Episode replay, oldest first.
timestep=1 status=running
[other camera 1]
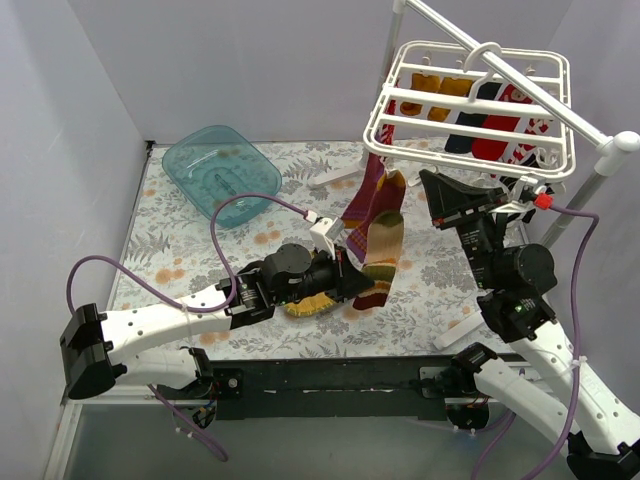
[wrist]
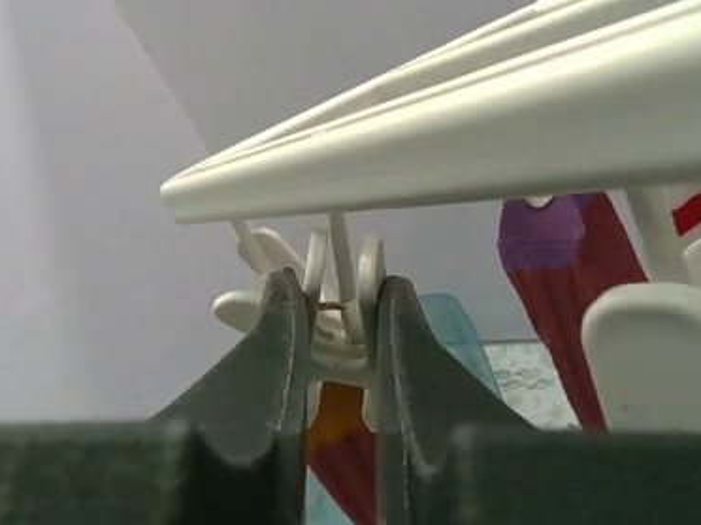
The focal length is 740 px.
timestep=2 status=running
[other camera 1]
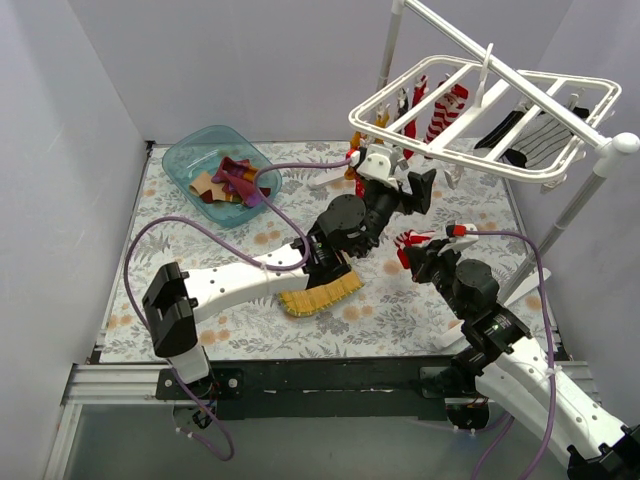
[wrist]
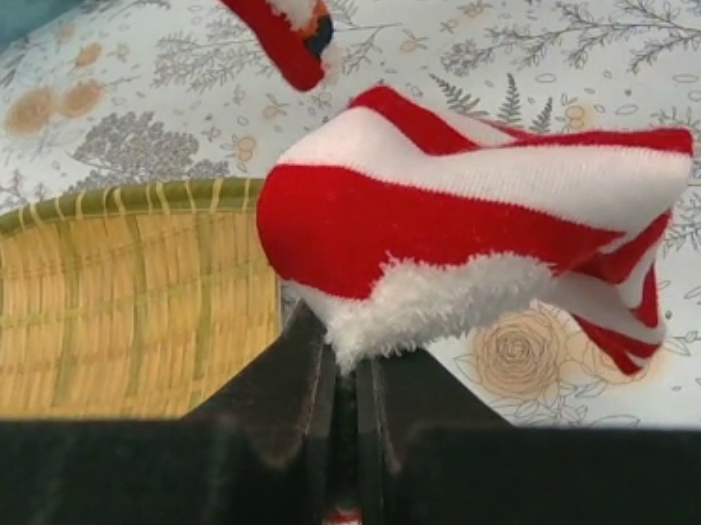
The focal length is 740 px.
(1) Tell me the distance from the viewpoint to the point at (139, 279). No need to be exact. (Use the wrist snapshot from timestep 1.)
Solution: 954mm, roughly.
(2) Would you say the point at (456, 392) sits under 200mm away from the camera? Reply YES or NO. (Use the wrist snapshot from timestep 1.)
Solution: YES
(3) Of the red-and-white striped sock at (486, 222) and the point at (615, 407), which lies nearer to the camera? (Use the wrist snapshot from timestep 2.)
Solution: Going with the red-and-white striped sock at (486, 222).
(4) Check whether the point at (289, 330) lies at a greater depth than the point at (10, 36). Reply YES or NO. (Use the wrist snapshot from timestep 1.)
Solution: NO
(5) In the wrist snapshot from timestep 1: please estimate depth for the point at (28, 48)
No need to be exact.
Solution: The depth is 876mm.
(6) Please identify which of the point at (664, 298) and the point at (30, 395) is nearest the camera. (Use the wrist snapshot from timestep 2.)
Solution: Looks like the point at (664, 298).
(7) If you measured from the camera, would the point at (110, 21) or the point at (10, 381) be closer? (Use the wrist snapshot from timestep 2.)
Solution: The closer one is the point at (10, 381).
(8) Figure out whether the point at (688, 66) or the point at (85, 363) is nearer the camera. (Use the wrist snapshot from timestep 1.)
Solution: Pretty sure it's the point at (688, 66).
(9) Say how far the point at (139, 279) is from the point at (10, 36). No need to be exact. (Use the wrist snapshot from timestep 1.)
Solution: Somewhere around 333mm.
